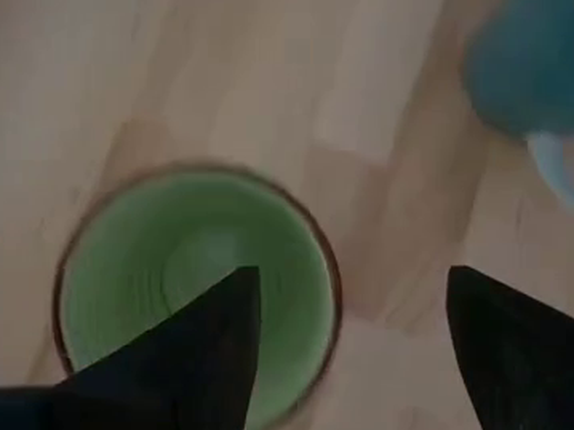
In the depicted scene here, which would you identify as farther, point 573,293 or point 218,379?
point 573,293

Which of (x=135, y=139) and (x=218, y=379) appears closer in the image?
(x=218, y=379)

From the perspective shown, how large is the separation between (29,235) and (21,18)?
110 millimetres

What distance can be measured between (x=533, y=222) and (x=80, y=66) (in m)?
0.25

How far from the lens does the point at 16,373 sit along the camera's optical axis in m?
0.26

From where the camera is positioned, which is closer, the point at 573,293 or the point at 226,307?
the point at 226,307

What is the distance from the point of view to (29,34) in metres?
0.26

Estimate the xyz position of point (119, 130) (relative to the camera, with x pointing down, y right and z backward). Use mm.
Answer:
(-43, -84, -264)

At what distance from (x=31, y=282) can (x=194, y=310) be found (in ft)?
0.68

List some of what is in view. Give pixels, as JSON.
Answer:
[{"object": "empty green mug", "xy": [191, 286]}]

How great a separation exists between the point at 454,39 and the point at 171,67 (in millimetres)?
152

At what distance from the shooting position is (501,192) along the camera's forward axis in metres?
0.27

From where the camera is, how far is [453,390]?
267 millimetres

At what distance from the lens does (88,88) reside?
26.4 cm

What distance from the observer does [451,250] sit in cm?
27.0

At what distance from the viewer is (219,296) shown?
0.09 metres

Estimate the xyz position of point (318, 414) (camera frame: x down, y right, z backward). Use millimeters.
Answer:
(101, 16, -262)

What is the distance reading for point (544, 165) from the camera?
0.27 meters
